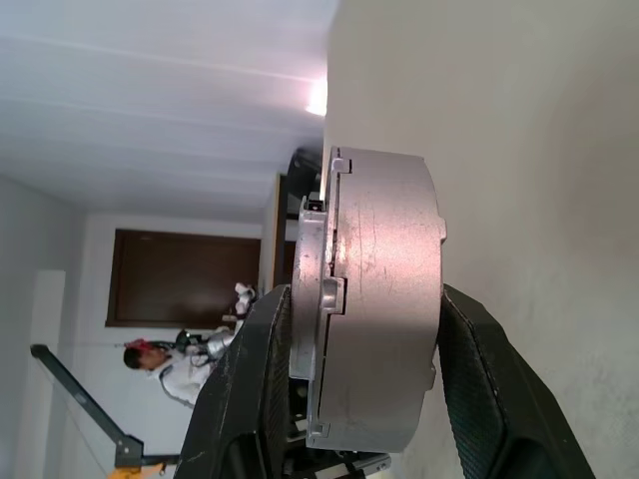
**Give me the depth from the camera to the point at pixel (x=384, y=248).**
8.9 cm

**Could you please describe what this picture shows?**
A black two-fingered gripper holds a silvery, rounded casing in front of a pale surface, with a person, a dark brown panel and a black and orange arm-like object in the sideways background.

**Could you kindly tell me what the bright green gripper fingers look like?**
They're actually black, with textured inner pads.

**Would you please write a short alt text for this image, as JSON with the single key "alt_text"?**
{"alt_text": "Robot gripper grasping a silvery casing in a room, seen sideways"}

